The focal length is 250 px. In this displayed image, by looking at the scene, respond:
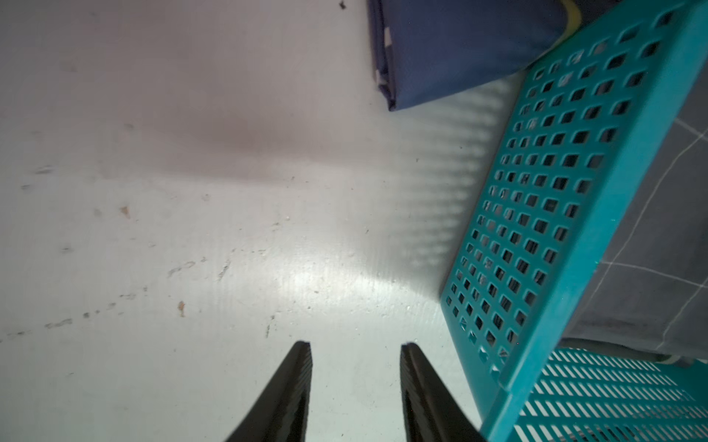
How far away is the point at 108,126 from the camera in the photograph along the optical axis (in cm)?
12.1

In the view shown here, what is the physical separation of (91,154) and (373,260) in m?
0.168

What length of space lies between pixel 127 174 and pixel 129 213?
19mm

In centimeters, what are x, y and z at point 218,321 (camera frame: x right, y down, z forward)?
(-9.0, 6.5, 16.4)

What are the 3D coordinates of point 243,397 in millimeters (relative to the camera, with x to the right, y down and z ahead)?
(-84, 127, 187)

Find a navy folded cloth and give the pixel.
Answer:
(460, 49)

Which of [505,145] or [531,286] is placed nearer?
[531,286]

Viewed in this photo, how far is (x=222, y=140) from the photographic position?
136 mm

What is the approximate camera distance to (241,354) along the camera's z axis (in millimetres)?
176

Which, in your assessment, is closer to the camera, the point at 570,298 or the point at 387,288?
the point at 570,298

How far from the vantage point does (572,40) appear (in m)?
0.141

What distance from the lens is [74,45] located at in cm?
11.0

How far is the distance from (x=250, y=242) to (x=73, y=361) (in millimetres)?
121

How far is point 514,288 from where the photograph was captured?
0.141 metres

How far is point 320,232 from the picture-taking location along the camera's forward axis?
166 millimetres

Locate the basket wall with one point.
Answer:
(555, 191)

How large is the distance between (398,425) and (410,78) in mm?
291

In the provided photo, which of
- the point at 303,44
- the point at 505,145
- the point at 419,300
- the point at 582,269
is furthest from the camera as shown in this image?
the point at 419,300

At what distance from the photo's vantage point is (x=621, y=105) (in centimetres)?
10.9
